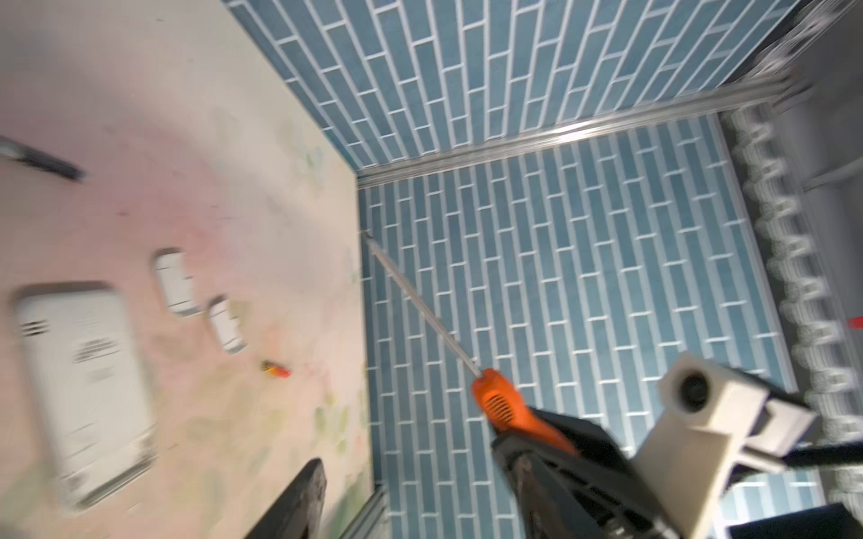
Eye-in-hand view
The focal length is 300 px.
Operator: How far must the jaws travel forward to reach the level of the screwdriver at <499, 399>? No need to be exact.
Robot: Depth-wise, along the approach, the screwdriver at <499, 399> lies in front of the fingers by 5 cm.
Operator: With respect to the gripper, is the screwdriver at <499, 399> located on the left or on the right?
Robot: With respect to the fingers, the screwdriver at <499, 399> is located on the right.
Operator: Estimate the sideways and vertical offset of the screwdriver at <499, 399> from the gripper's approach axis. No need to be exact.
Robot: The in-plane displacement from the gripper axis to the screwdriver at <499, 399> amounts to 4 cm to the right and 2 cm down.
